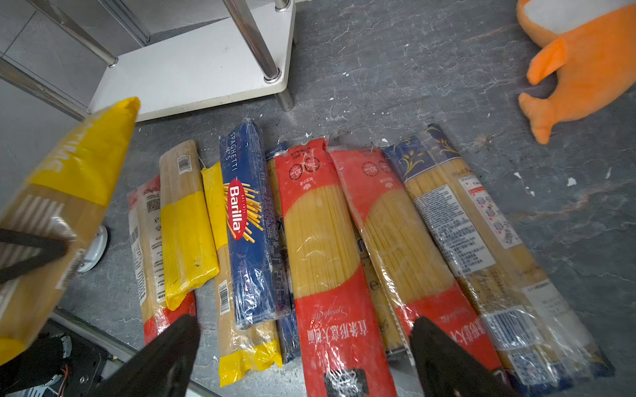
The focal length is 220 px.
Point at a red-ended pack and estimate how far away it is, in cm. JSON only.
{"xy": [345, 367], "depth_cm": 20.1}
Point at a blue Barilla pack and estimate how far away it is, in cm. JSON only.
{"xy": [259, 280], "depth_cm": 25.0}
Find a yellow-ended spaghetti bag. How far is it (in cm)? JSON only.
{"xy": [58, 205], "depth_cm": 22.0}
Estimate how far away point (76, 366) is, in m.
0.364
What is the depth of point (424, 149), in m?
0.278
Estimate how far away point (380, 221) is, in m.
0.248
